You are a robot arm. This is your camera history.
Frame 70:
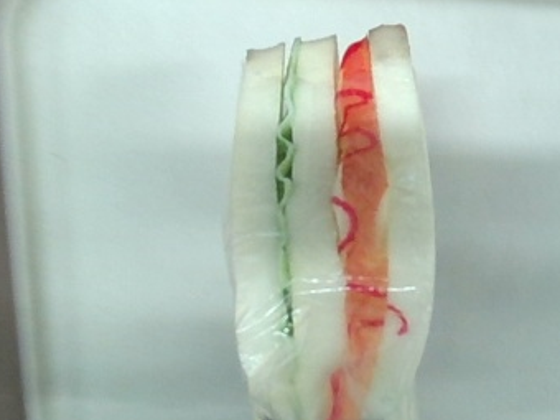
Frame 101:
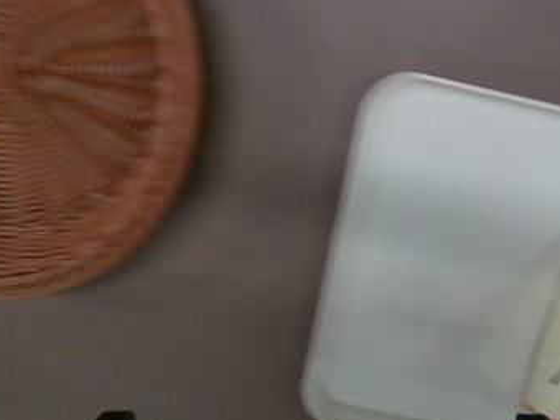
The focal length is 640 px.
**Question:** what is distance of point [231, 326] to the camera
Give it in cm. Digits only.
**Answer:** 48

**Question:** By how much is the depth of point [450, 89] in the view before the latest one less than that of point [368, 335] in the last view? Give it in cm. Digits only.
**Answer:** 20

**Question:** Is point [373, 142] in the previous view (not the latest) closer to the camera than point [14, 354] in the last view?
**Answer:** Yep

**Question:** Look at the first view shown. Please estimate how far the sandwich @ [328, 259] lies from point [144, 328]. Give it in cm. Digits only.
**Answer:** 19

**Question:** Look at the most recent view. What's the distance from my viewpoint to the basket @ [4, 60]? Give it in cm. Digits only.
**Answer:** 45

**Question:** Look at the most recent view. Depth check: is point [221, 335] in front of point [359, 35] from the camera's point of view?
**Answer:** Nope

